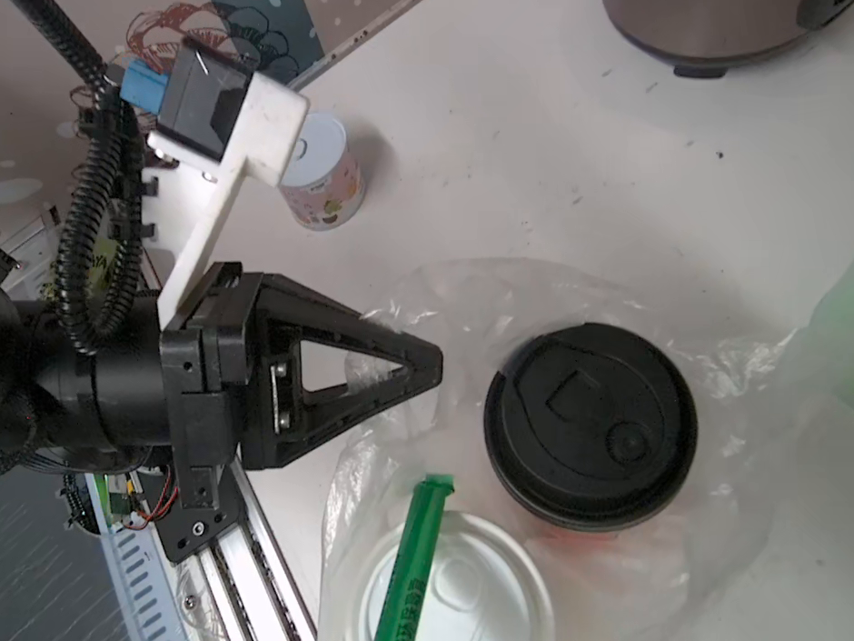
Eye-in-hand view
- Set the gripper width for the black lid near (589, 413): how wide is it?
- 0.087 m.
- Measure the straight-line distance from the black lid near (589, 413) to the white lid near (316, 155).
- 0.343 m.
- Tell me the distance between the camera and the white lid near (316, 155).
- 0.517 m.
